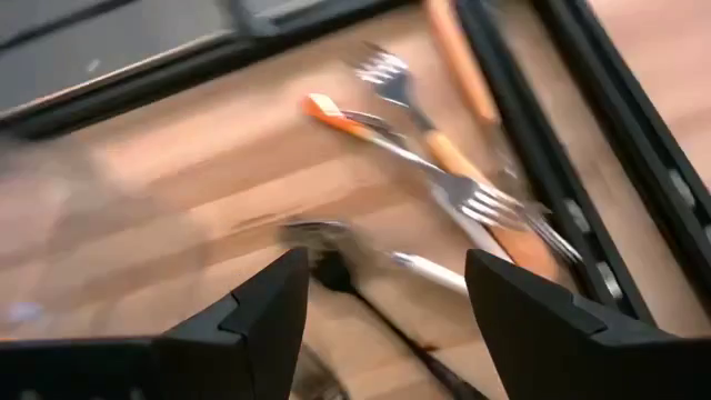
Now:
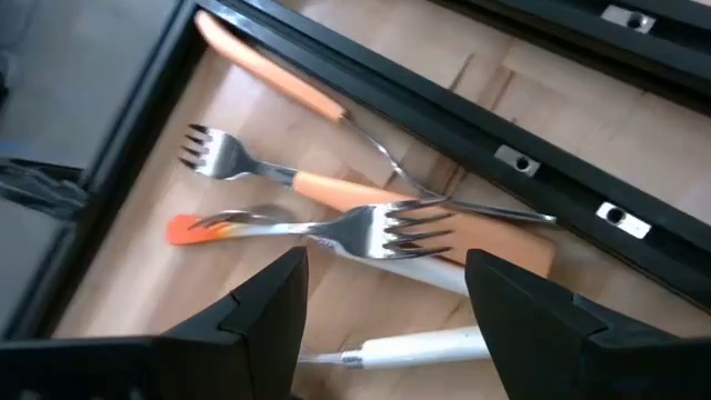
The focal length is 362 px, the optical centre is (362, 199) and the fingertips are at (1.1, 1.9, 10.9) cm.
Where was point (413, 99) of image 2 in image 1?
[541, 145]
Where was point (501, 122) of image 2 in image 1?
[583, 190]
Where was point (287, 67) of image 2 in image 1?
[472, 62]
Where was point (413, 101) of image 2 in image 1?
[540, 146]
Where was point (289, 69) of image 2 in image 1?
[473, 65]
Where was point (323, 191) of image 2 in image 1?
[448, 152]
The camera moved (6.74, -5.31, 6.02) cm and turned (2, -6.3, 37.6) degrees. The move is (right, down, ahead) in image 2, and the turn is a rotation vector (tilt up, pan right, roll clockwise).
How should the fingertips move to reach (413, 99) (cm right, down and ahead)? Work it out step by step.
In image 1: (541, 145)
Lens distortion: small
With the camera's turn undone = (541, 145) rotated by (-2, 6.3, -37.6) degrees = (517, 39)
Shift in x = 517 - 413 = 104 px
Pixels from centre = 517 - 362 = 155 px
Depth = (focal length · move right - pixels from centre · move ahead) / shift = (362 · 6.74 - 155 · 6.02) / 104 = (2439.88 - 933.1) / 104 = 1506.78 / 104 = 14.5 cm
Right of the camera = (x - centre x) · depth / focal length = (413 - 362) · 14.5 / 362 = 2.0 cm
Down from the camera = (y - centre y) · depth / focal length = (99 - 199) · 14.5 / 362 = -4.0 cm
Offset = (right, down, depth) - fingertips = (2.0, -4.0, 14.5) - (1.1, 1.9, 10.9) = (0.9, -5.9, 3.6) cm
Is that point where the fingertips would close? no
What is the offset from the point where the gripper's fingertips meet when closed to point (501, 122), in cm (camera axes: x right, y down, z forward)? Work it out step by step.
In image 1: (583, 190)
Lens distortion: small
With the camera's turn undone = (583, 190) rotated by (-2, 6.3, -37.6) degrees = (585, 47)
Shift in x = 585 - 501 = 84 px
Pixels from centre = 585 - 362 = 223 px
Depth = (focal length · move right - pixels from centre · move ahead) / shift = (362 · 6.74 - 223 · 6.02) / 84 = (2439.88 - 1342.46) / 84 = 1097.42 / 84 = 13.1 cm
Right of the camera = (x - centre x) · depth / focal length = (501 - 362) · 13.1 / 362 = 5.0 cm
Down from the camera = (y - centre y) · depth / focal length = (122 - 199) · 13.1 / 362 = -2.8 cm
Offset = (right, down, depth) - fingertips = (5.0, -2.8, 13.1) - (1.1, 1.9, 10.9) = (3.9, -4.7, 2.2) cm
Is that point where the fingertips would close? no
